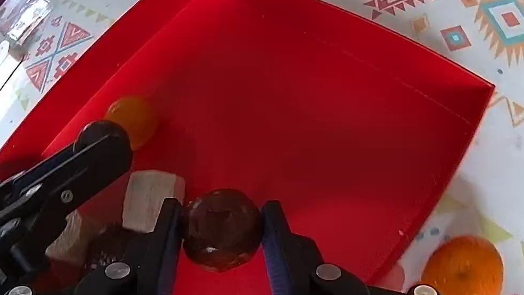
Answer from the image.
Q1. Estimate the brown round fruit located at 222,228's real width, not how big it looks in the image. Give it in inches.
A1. 1.1 in.

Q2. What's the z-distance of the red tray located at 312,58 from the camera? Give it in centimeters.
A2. 19.0 cm.

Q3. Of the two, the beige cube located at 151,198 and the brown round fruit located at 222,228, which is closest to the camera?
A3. The brown round fruit.

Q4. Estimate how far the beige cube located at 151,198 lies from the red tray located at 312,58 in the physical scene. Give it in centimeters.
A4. 12.3 cm.

